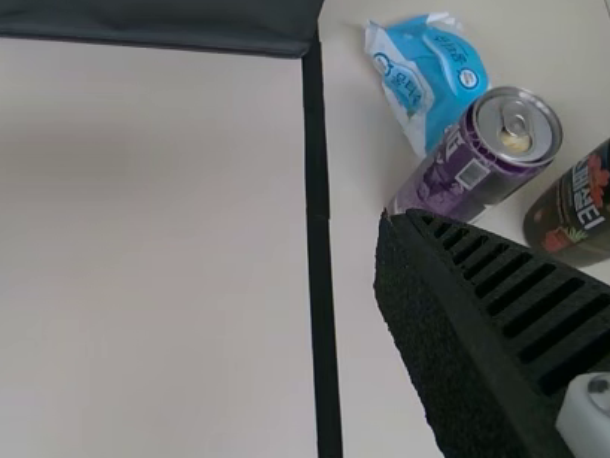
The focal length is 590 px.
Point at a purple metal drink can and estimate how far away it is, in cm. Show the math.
Location: (504, 139)
Edge pixels: (445, 134), (506, 196)
Size in pixels = √((506 − 445)² + (196 − 134)²) = 87 px
Physical size ≈ 5.2 cm
Depth = focal length × physical size ÷ size in pixels = 590 × 5.2 ÷ 87 = 35.3 cm
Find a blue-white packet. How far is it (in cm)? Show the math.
Location: (431, 70)
Edge pixels: (385, 95), (473, 51)
Size in pixels = √((473 − 385)² + (95 − 51)²) = 98 px
Physical size ≈ 8.0 cm
Depth = focal length × physical size ÷ size in pixels = 590 × 8.0 ÷ 98 = 48.2 cm
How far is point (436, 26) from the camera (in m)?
0.513
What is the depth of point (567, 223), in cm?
42.1
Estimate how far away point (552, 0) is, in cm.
59.0
